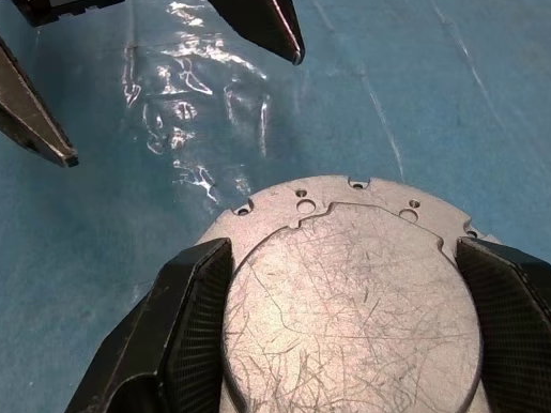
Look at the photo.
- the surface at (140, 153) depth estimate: 16.0 cm.
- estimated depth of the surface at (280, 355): 7.8 cm.
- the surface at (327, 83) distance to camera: 18.7 cm.
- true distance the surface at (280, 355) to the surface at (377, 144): 11.0 cm.
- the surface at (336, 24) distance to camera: 21.4 cm.
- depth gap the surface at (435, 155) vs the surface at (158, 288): 8.6 cm.
